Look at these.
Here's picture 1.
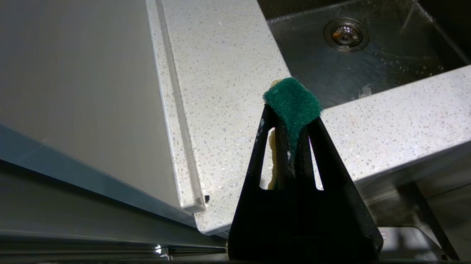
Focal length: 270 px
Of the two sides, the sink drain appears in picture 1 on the right.
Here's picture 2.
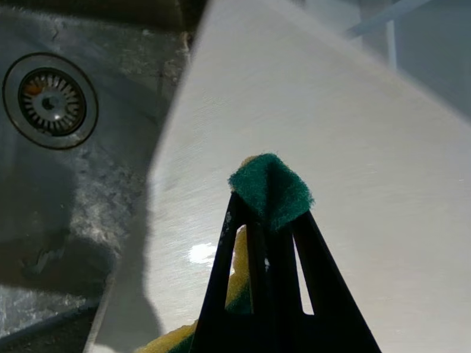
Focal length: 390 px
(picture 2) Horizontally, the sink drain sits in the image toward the left.
